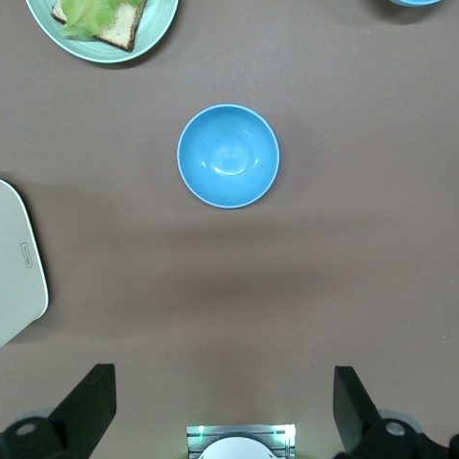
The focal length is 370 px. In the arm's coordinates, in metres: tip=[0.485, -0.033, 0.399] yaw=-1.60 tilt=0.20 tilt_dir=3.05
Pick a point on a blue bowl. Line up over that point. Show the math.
Blue bowl: at (229, 157)
Spot straight below the gripper: (245, 203)
Error right in the image ≈ -0.023 m
Error up in the image ≈ 0.060 m
Image right, in the arm's axes = (cos(yaw), sin(yaw)) = (cos(-1.60), sin(-1.60)) = (-0.029, -1.000)
Image up, in the arm's axes = (-sin(yaw), cos(yaw)) = (1.000, -0.029)
Move = error right * image right + error up * image up = -0.023 * (-0.029, -1.000) + 0.060 * (1.000, -0.029) = (0.061, 0.021) m
New position = tip + move = (0.485, -0.033) + (0.061, 0.021) = (0.546, -0.012) m
Distance to move = sqrt(0.061^2 + 0.021^2) = 0.065 m
Lined up before the move (within 0.02 m)? 0.065 >= 0.02, so no
